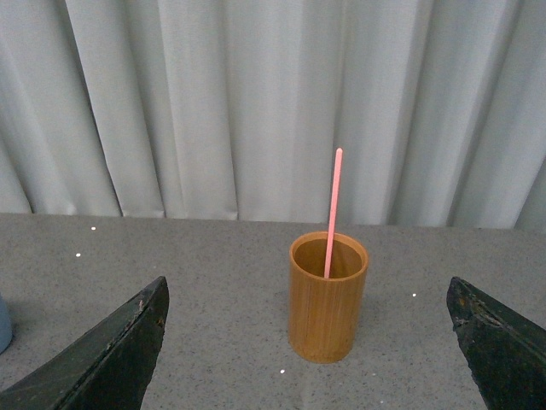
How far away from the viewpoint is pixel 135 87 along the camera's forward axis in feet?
1.743

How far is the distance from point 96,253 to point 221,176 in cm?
24.3

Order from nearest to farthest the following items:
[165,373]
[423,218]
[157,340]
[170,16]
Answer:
[157,340]
[165,373]
[170,16]
[423,218]

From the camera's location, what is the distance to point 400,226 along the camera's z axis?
2.068ft

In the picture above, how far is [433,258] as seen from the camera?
0.549 m

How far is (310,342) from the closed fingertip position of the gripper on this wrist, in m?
0.304

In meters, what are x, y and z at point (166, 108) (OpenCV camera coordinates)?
(-0.175, -0.167, 0.558)

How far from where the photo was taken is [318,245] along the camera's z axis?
389 mm

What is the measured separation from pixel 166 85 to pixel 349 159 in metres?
0.328

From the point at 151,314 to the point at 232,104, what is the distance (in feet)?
1.677

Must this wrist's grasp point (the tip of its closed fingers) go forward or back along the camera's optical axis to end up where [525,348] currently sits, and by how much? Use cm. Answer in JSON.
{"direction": "back", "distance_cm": 2.8}

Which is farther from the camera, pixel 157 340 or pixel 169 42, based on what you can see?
pixel 169 42

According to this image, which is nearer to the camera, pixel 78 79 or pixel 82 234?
pixel 78 79

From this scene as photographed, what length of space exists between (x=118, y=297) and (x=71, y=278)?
0.094 metres

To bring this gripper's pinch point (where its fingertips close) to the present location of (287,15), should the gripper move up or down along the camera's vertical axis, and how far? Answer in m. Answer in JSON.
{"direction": "up", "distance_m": 0.289}

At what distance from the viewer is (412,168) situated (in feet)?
2.070

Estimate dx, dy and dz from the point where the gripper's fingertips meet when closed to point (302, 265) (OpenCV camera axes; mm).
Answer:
(25, 41, 287)

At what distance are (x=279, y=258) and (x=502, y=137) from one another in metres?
0.435

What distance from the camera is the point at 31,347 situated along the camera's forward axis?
40.7 cm

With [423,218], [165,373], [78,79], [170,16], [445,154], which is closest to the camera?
[165,373]

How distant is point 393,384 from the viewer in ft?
1.201

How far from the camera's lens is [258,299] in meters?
0.473

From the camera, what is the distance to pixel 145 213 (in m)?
0.647

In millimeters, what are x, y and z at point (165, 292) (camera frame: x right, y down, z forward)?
(-31, 24, 97)

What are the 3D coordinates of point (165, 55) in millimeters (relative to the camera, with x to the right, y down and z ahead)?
(-154, -220, 481)

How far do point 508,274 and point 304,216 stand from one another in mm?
336

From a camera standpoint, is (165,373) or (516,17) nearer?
(165,373)
